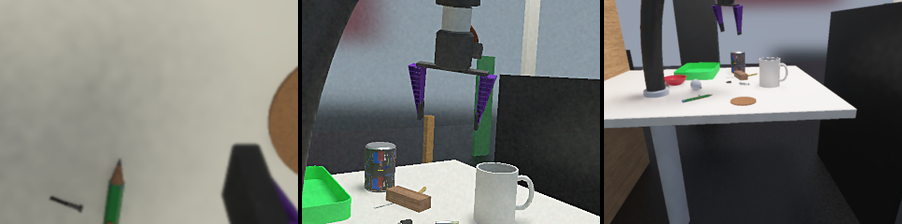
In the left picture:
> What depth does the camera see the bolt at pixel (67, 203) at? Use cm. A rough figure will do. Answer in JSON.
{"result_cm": 38}
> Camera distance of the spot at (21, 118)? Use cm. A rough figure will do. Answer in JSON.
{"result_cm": 36}
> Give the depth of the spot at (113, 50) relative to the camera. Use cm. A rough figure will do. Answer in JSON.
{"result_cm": 34}
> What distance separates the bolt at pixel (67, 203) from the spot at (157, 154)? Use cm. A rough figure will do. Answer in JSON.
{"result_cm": 6}
